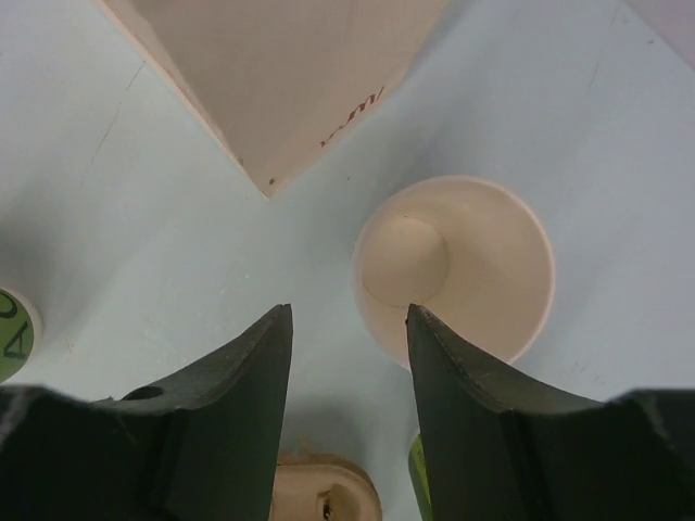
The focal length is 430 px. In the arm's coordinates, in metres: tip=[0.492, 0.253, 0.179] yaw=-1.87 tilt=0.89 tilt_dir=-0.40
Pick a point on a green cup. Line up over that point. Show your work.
Green cup: pixel (20, 322)
Going straight down, the gripper lands at: (325, 285)
Error right in the picture ~ -0.187 m
Error up in the picture ~ -0.019 m
Picture right, in the arm's axes = (cos(yaw), sin(yaw)) = (cos(-1.87), sin(-1.87)) = (-0.295, -0.956)
Picture up, in the arm's axes = (-sin(yaw), cos(yaw)) = (0.956, -0.295)
Move = error right * picture right + error up * picture up = -0.187 * (-0.295, -0.956) + (-0.019) * (0.956, -0.295) = (0.037, 0.184) m
Target = tip + move = (0.492, 0.253) + (0.037, 0.184) = (0.529, 0.437) m
Distance to move = sqrt(0.037**2 + 0.184**2) = 0.188 m
Lined up to begin with (within 0.02 m)? 0.188 >= 0.02, so no
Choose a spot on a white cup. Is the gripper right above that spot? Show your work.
White cup: pixel (454, 244)
Going straight down, the gripper lands at: (325, 285)
Error right in the picture ~ 0.084 m
Error up in the picture ~ 0.027 m
Picture right, in the arm's axes = (cos(yaw), sin(yaw)) = (cos(-1.87), sin(-1.87)) = (-0.295, -0.956)
Picture up, in the arm's axes = (-sin(yaw), cos(yaw)) = (0.956, -0.295)
Move = error right * picture right + error up * picture up = 0.084 * (-0.295, -0.956) + 0.027 * (0.956, -0.295) = (0.001, -0.088) m
Target = tip + move = (0.492, 0.253) + (0.001, -0.088) = (0.493, 0.165) m
Distance to move = sqrt(0.001**2 + (-0.088)**2) = 0.088 m
Lined up (within 0.02 m)? 0.088 >= 0.02, so no
